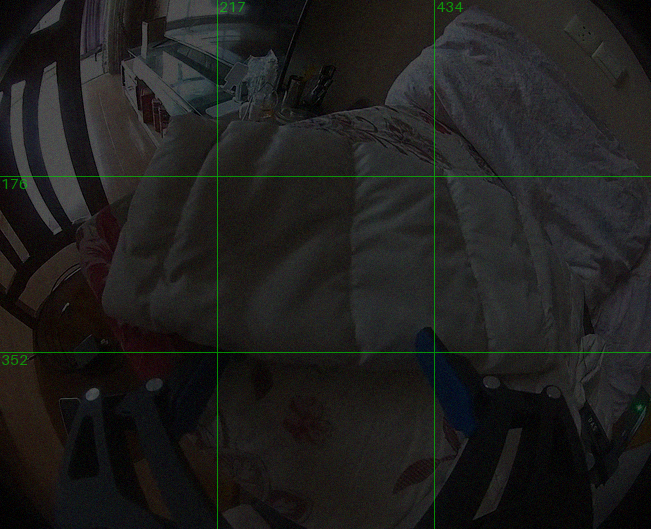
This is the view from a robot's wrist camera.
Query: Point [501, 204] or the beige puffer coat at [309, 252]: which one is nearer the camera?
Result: The beige puffer coat at [309, 252].
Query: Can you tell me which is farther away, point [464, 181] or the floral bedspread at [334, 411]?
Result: Point [464, 181].
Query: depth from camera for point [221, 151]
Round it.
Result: 12 centimetres.
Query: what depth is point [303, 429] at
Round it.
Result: 11 centimetres.
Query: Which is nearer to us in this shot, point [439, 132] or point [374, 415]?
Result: Point [374, 415].
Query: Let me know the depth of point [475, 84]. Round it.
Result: 30 centimetres.
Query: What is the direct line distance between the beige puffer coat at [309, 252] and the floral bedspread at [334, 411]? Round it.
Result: 9 centimetres.
